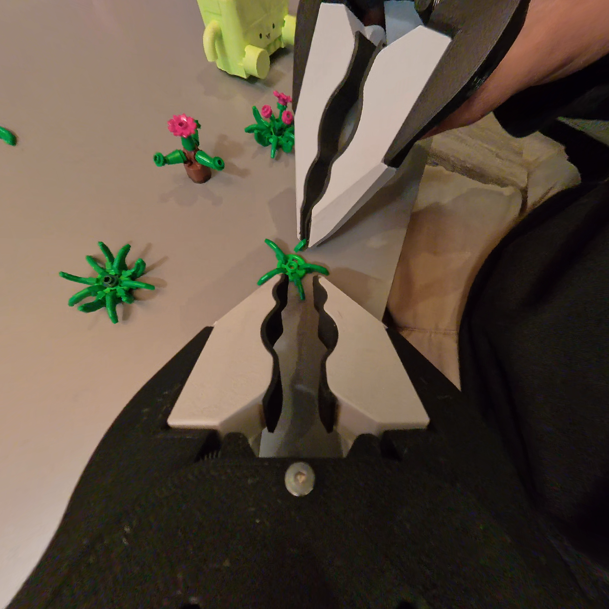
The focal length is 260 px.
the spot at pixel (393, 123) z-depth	10.3 cm
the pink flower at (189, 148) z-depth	15.4 cm
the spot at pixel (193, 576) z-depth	3.9 cm
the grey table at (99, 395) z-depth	13.5 cm
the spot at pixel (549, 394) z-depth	12.7 cm
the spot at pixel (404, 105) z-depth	9.9 cm
